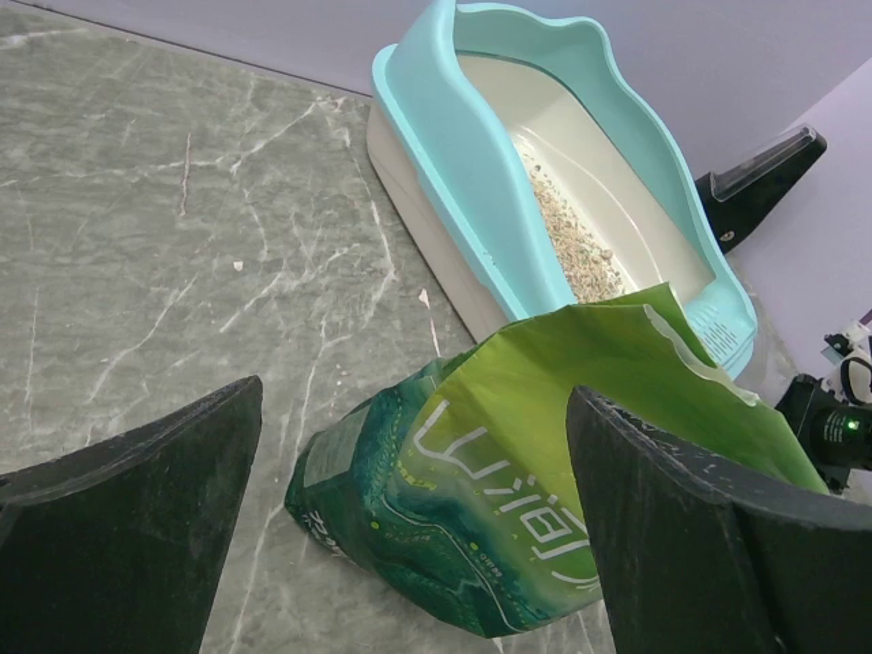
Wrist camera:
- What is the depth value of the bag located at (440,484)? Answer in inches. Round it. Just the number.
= 10
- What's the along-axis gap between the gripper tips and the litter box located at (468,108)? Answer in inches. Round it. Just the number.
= 14
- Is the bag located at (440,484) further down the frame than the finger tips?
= yes
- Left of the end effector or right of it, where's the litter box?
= right
